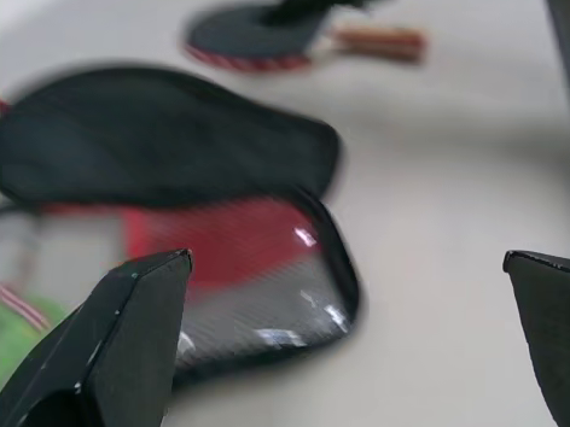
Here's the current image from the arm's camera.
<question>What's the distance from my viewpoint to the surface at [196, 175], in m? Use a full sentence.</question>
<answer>Relative to the camera, the surface at [196, 175] sits at a depth of 0.329 m.</answer>
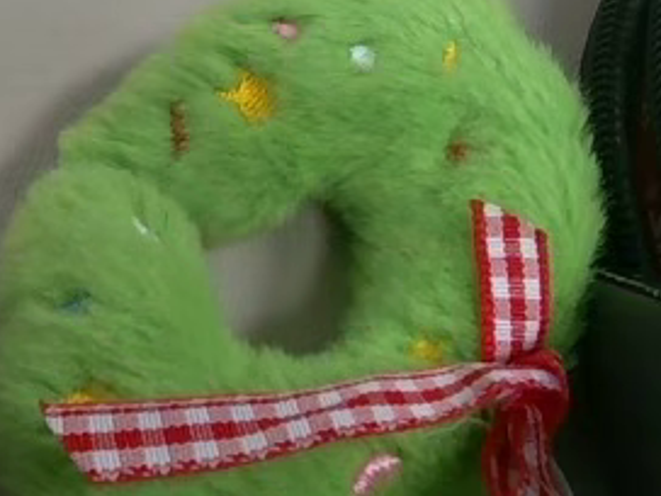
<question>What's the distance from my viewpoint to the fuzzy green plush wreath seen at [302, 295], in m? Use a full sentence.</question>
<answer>Relative to the camera, the fuzzy green plush wreath seen at [302, 295] sits at a depth of 0.112 m.</answer>
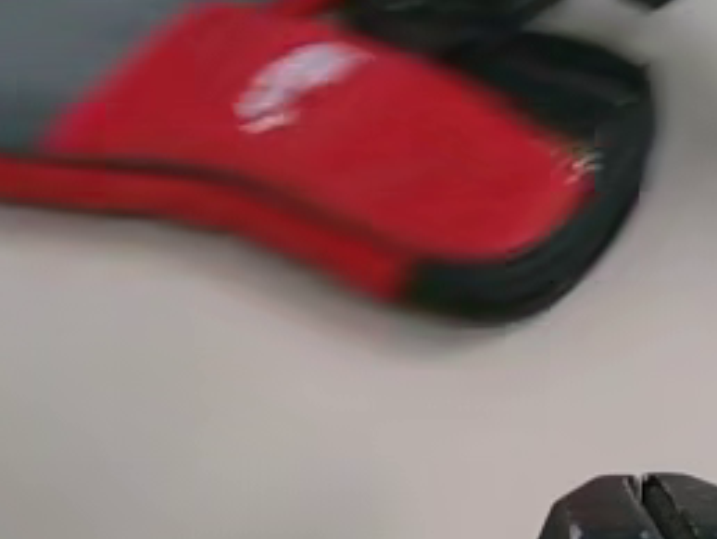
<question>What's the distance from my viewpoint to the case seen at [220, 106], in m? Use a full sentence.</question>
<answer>Relative to the camera, the case seen at [220, 106] sits at a depth of 0.291 m.</answer>
